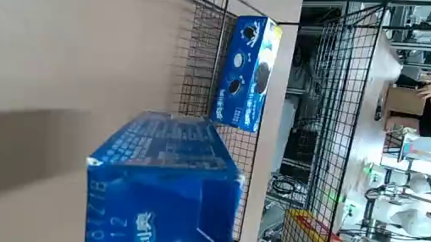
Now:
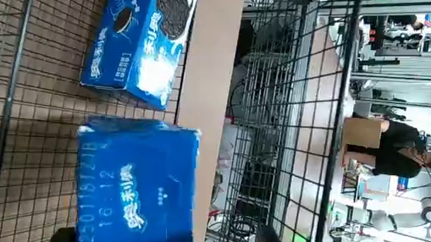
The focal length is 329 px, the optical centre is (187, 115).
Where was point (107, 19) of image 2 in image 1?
[224, 84]
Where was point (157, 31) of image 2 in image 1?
[253, 92]
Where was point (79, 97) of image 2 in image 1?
hidden
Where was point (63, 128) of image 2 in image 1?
hidden
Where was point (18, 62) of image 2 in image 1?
hidden
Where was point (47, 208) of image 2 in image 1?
hidden
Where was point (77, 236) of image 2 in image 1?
on the gripper
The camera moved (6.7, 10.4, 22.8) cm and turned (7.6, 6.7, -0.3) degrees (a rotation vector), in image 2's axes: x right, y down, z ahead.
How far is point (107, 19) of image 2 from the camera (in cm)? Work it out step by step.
Same point in image 1: (224, 84)
Lens distortion: small
Without the rotation = (224, 84) rotated by (-7.6, -6.7, 0.3) degrees = (185, 128)
Disparity in y = 128 - 19 = 109 px
Pixels from centre = 128 - 115 = 13 px
Depth = (focal length × move down - pixels from centre × move ahead) / disparity = (329 × 10.4 - 13 × 22.8) / 109 = (3421.6 - 296.4) / 109 = 3125.2 / 109 = 28.7 cm
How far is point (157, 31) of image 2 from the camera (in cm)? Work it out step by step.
Same point in image 1: (253, 92)
Lens distortion: small
Without the rotation = (253, 92) rotated by (-7.6, -6.7, 0.3) degrees = (214, 136)
Disparity in y = 136 - 31 = 105 px
Pixels from centre = 136 - 115 = 21 px
Depth = (focal length × move down - pixels from centre × move ahead) / disparity = (329 × 10.4 - 21 × 22.8) / 105 = (3421.6 - 478.8) / 105 = 2942.8 / 105 = 28.0 cm
